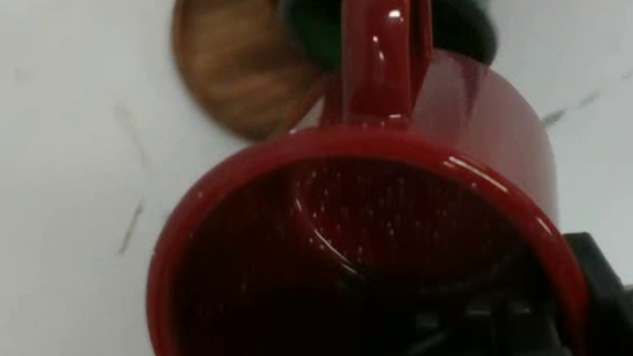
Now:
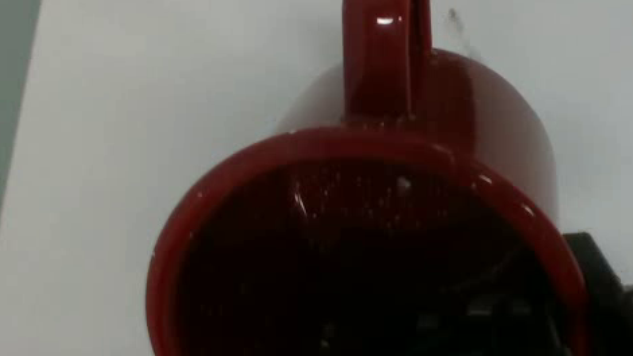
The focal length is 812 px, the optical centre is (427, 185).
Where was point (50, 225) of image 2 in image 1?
out of view
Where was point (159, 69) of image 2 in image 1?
out of view
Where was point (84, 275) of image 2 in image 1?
out of view
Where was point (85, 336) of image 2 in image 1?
out of view
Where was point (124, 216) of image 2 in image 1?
out of view
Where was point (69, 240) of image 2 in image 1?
out of view
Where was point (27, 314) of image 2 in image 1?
out of view
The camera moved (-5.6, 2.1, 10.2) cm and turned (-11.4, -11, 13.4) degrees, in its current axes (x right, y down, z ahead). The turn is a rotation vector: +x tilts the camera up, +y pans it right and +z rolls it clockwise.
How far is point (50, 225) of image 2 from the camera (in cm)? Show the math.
Same point in image 1: out of view, so can't triangulate
Depth by eye ~ 34.1 cm
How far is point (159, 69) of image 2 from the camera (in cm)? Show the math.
Same point in image 1: out of view, so can't triangulate
Depth by eye ~ 33.1 cm
